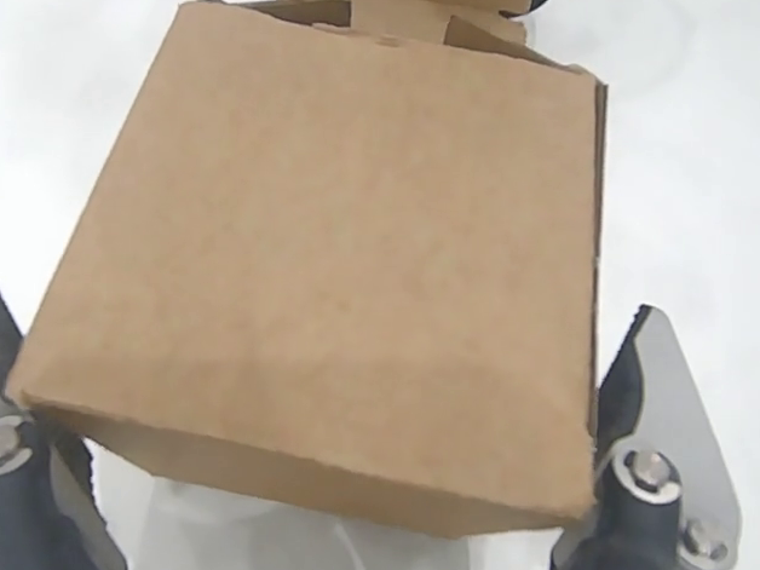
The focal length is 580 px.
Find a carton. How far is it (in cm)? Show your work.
Pixel: (337, 240)
Endpoints: (107, 161), (596, 264)
Apparent size = sqrt((596 - 107)^2 + (264 - 161)^2) = 500 px
Real size ≈ 7.9 cm
Distance = focal length * real size / apparent size = 580 * 7.9 / 500 = 9.2 cm
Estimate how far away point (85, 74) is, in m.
0.206
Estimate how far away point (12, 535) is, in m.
0.070
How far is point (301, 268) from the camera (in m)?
0.084
